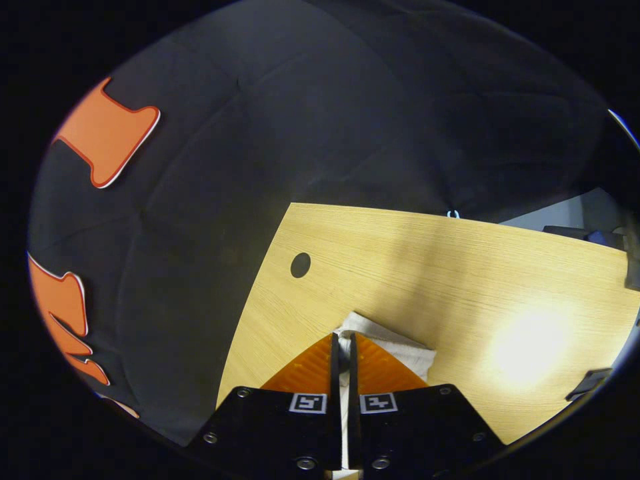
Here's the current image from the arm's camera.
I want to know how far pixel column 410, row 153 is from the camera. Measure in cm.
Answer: Looks like 52.8 centimeters.
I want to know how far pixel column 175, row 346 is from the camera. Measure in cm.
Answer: Looks like 34.6 centimeters.
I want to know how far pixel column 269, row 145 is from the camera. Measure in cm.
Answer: Looks like 44.0 centimeters.
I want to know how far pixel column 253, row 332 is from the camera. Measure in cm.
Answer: Looks like 43.0 centimeters.
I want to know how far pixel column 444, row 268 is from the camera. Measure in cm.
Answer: Looks like 23.9 centimeters.
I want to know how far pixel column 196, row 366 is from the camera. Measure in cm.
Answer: Looks like 39.0 centimeters.
